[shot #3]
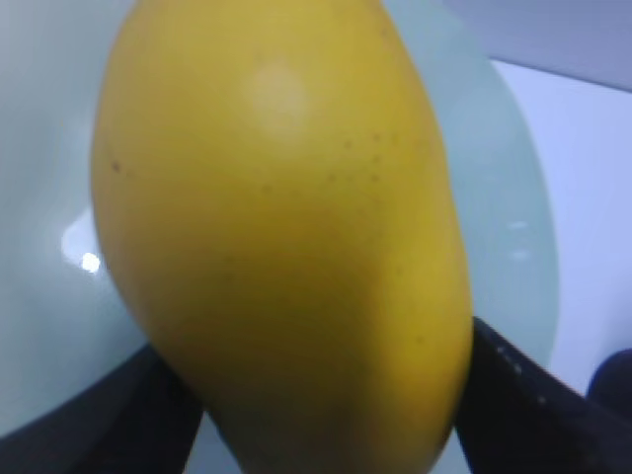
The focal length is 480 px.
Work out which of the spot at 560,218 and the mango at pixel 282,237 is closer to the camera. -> The mango at pixel 282,237
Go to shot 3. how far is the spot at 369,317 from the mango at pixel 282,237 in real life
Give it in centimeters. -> 1.9 centimeters
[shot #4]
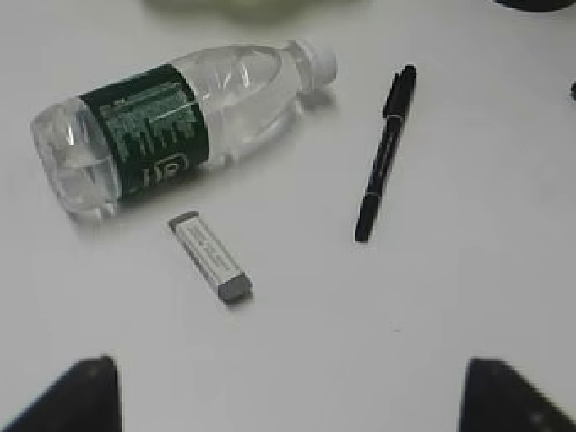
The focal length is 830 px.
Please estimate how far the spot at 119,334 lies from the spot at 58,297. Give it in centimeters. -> 3.9 centimeters
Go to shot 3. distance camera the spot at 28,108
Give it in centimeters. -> 14.8 centimeters
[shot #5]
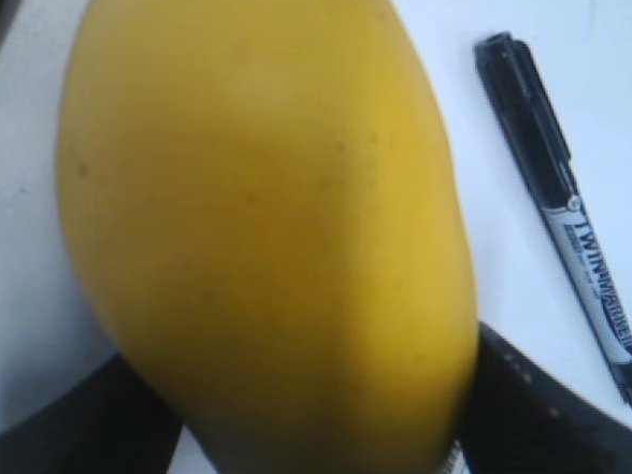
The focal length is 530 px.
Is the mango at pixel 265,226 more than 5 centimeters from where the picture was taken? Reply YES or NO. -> YES
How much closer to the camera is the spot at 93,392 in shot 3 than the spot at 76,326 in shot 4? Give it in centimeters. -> 32.0 centimeters
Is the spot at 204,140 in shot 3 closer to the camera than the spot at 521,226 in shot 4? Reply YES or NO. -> YES
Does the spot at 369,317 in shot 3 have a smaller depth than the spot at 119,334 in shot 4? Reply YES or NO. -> YES
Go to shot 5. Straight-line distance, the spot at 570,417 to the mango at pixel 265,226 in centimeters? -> 5.4 centimeters
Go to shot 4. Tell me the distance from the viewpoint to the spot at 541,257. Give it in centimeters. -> 43.8 centimeters
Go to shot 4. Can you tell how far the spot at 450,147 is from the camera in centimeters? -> 48.8 centimeters
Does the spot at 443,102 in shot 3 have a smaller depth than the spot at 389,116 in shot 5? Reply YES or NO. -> NO
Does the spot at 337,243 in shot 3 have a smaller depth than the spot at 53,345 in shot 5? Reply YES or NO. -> YES
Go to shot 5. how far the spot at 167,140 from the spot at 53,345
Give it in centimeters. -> 6.4 centimeters
